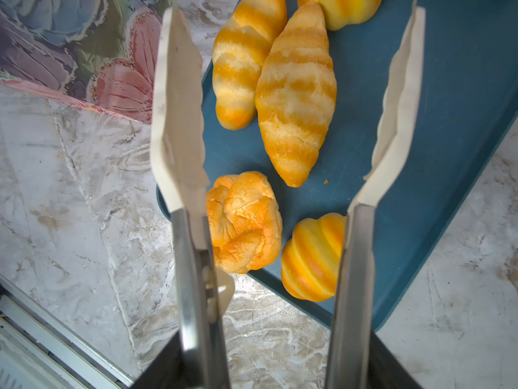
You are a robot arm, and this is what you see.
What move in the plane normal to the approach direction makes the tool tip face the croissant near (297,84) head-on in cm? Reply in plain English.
In the wrist camera view, aligning the jaws with the croissant near (297,84) takes a move of 1.6 centimetres right and 8.3 centimetres up.

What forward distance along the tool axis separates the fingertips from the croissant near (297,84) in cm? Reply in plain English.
To be level with the croissant near (297,84), the gripper must still advance 12.0 centimetres.

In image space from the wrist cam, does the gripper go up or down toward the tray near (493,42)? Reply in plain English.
For pointing at the tray near (493,42), the required shift in the wrist image is up.

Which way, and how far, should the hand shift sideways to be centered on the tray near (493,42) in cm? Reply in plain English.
The lateral move that lines the hand up with the tray near (493,42) is 19.5 centimetres right.

